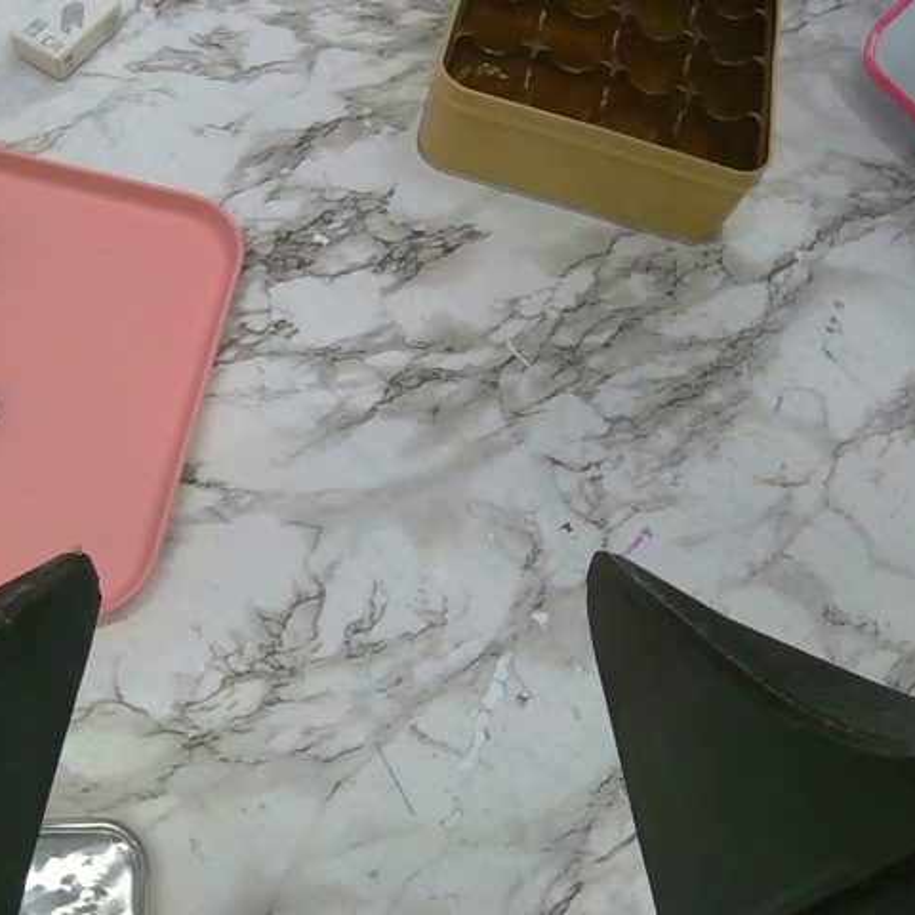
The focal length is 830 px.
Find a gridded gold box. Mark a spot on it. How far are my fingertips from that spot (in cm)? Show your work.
Where the fingertips would meet: pixel (339, 572), depth ≈ 14.9 cm
Gridded gold box: pixel (599, 100), depth ≈ 43.8 cm
Ahead = object depth - fingertip depth = 43.8 - 14.9 = 28.9 cm
Right of the fingertips ≈ 12.4 cm
Down from the fingertips ≈ -21.5 cm
Straight-line distance = √(ahead² + right² + down²) = √(28.9² + 12.4² + (-21.5)²) = 38.1 cm
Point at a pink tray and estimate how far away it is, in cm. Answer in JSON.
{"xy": [82, 323], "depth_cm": 39.2}
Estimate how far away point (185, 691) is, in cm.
34.1
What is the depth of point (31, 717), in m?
0.119
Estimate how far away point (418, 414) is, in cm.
40.4
